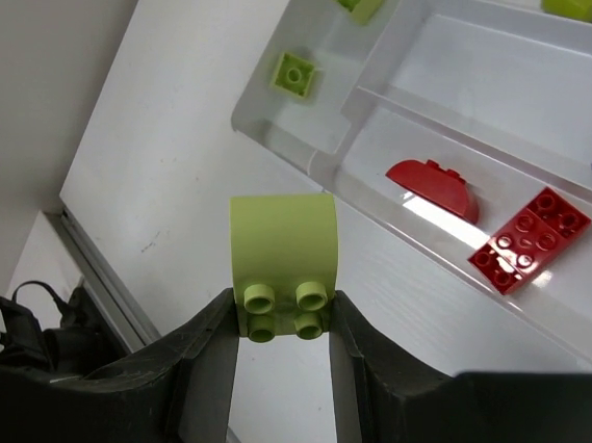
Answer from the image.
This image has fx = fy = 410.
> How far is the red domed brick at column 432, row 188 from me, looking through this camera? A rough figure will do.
Maybe 11 in.
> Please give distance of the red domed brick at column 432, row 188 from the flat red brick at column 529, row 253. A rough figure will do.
Somewhere around 3 in.
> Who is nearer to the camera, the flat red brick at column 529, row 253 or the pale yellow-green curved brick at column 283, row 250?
Pretty sure it's the pale yellow-green curved brick.
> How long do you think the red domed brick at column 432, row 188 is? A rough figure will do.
About 2 in.
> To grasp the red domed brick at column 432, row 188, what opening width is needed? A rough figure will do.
Maybe 1 in.
